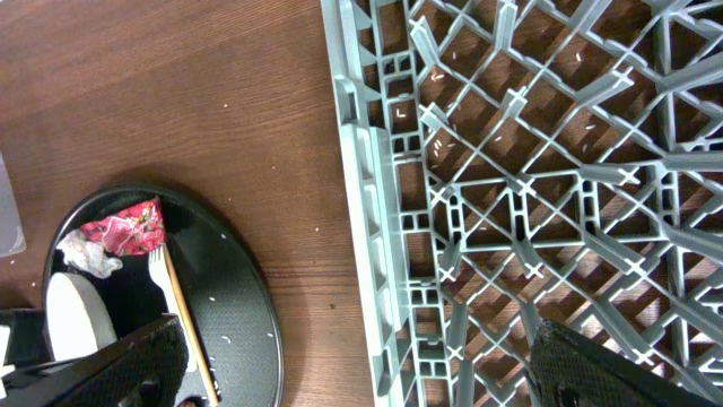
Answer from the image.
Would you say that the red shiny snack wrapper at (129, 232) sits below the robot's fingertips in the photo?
No
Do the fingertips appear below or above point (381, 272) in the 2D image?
Below
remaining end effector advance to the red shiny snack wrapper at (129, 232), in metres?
Around 0.293 m
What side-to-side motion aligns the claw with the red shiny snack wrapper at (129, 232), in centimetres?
Left: 26.6 cm
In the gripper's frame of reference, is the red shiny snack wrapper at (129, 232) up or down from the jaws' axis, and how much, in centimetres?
Down: 13.4 cm
